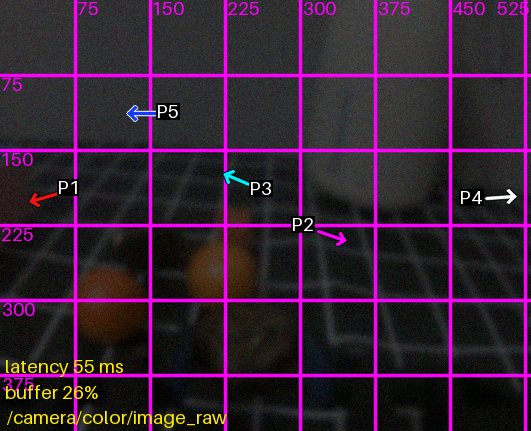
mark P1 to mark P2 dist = 9.8 in.
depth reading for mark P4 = 16.8 in.
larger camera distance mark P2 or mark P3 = Mark P3.
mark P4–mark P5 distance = 19.0 in.
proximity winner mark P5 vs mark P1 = Mark P1.
